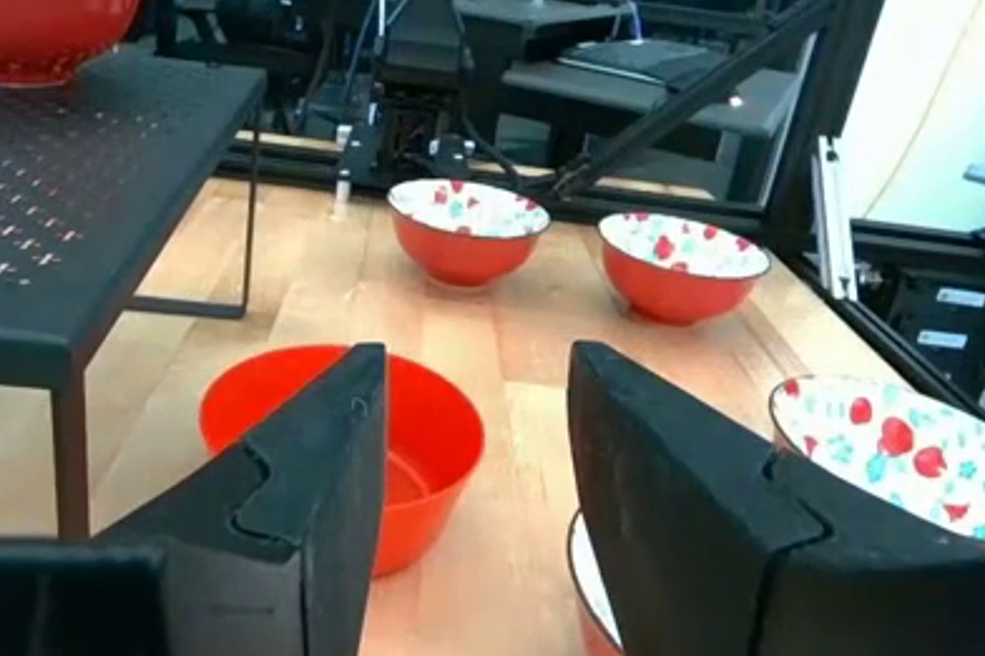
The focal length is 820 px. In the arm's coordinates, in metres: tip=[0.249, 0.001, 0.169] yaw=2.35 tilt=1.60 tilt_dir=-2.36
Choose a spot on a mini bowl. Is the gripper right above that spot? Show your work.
Mini bowl: at (895, 443)
Spot straight below the gripper: below the picture
Gap right in the picture ≈ 0.234 m
Gap up in the picture ≈ 0.217 m
Picture right, in the arm's axes = (cos(yaw), sin(yaw)) = (cos(2.35), sin(2.35)) = (-0.703, 0.711)
Picture up, in the arm's axes = (-sin(yaw), cos(yaw)) = (-0.711, -0.703)
Move = gap right · picture right + gap up · picture up = 0.234 · (-0.703, 0.711) + 0.217 · (-0.711, -0.703) = (-0.319, 0.014) m
Target = tip + move = (0.249, 0.001) + (-0.319, 0.014) = (-0.070, 0.015) m
Distance to move = √((-0.319)² + 0.014²) = 0.319 m
Lined up (within 0.02 m)? 0.319 ≥ 0.02, so no
